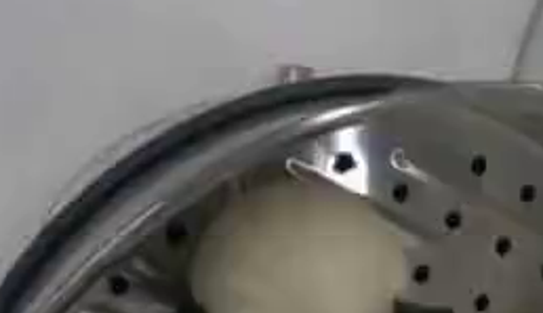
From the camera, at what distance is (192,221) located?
0.22 m

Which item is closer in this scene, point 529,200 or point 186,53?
point 529,200

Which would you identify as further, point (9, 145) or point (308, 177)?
point (9, 145)

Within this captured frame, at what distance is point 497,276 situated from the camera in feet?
0.86

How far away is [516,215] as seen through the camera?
262 mm

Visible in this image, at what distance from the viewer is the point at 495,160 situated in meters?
0.26

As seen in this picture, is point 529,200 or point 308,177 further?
point 529,200

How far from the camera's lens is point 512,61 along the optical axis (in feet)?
1.40

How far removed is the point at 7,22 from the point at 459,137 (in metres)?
0.23

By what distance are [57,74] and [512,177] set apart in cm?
22.6

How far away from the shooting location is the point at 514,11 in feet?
1.39

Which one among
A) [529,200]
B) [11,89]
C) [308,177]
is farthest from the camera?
[11,89]

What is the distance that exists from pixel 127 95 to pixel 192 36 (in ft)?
0.15

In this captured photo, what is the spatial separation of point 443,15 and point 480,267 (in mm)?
196

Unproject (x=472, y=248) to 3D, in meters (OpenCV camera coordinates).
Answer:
(0.075, 0.035, 0.257)

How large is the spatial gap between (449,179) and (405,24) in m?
0.17

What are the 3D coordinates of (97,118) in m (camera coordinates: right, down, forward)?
(-0.090, -0.020, 0.358)

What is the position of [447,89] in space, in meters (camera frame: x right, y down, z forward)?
(0.042, -0.016, 0.166)

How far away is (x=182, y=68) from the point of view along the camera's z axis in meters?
0.37

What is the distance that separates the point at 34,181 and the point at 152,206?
21.8cm

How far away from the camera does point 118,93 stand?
36.0 cm

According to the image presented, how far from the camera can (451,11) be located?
1.344 feet

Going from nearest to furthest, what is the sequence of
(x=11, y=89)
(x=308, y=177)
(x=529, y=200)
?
1. (x=308, y=177)
2. (x=529, y=200)
3. (x=11, y=89)
